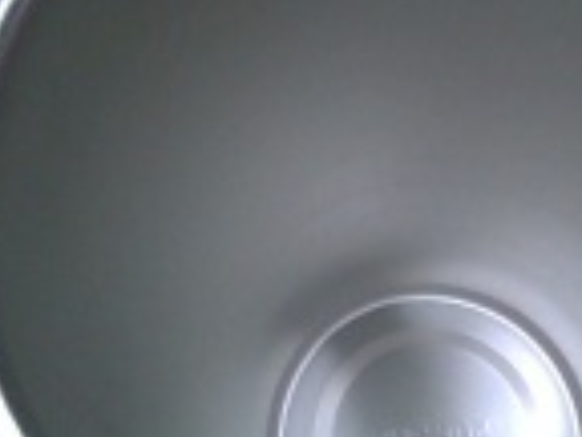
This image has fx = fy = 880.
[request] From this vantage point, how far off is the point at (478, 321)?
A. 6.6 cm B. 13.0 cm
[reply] B
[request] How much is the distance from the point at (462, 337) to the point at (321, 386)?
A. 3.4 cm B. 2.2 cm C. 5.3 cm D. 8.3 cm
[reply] B
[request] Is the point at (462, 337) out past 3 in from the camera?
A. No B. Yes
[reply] B
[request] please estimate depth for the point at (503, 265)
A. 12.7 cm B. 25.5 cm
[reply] A
